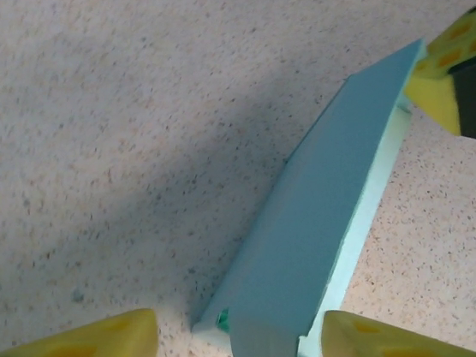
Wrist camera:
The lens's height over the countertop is 22.8 centimeters.
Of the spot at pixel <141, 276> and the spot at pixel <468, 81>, the spot at pixel <141, 276> is lower.
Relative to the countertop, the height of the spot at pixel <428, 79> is 13.4 centimeters.
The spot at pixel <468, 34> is 14.8 centimeters above the countertop.
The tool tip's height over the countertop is 13.2 centimeters.
